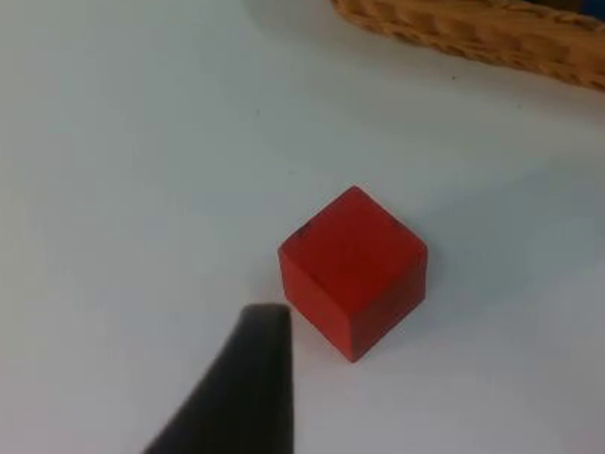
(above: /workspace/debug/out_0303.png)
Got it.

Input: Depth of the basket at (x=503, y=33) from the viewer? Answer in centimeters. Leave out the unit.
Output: 50
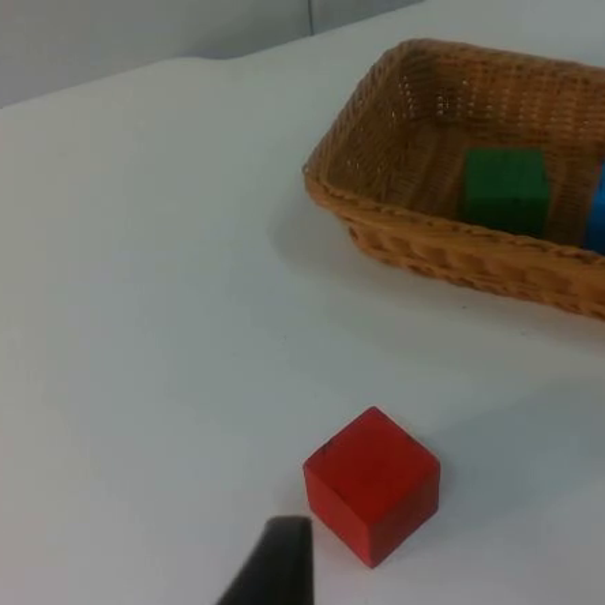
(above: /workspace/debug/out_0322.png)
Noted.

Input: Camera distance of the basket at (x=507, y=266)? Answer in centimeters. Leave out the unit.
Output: 50
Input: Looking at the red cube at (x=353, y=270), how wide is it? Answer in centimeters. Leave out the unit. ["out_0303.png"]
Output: 6
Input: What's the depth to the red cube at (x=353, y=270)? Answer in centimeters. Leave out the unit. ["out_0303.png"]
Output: 40
